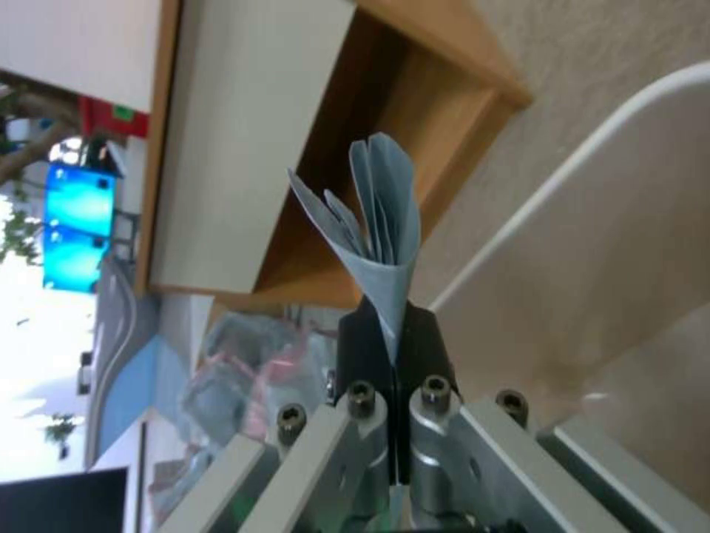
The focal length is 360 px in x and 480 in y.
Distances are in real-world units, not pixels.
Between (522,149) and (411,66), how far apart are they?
0.727 feet

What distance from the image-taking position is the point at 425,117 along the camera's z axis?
22.83 inches

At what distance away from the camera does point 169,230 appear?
0.460 meters

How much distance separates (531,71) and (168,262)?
1.777 feet

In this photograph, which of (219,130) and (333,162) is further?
(333,162)

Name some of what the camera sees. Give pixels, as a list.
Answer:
- grey film [381,215]

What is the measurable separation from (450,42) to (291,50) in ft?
0.599

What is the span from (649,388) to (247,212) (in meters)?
0.480

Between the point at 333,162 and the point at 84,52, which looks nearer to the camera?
the point at 84,52

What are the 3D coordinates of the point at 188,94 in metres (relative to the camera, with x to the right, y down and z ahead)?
(-0.168, -0.129, 0.365)

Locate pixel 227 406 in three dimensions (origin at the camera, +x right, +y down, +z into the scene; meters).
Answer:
(-0.340, 0.282, 0.966)

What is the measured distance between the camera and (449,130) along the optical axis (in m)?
0.537

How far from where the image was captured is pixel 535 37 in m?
0.508

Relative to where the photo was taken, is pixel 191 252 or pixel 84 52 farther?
pixel 84 52

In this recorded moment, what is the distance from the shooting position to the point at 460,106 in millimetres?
520

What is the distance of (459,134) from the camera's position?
521 millimetres

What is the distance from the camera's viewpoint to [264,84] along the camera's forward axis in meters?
0.386

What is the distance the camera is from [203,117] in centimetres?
38.6
